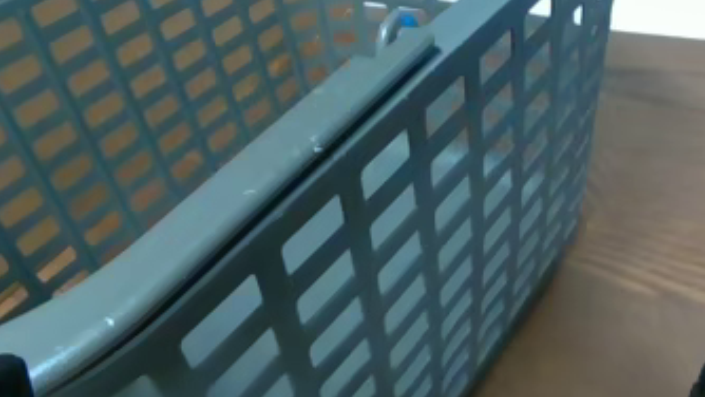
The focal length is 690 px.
depth of the spot at [684, 153] (inches): 22
depth to the spot at [366, 220] (inches): 9
estimated depth of the spot at [642, 248] (inches): 19
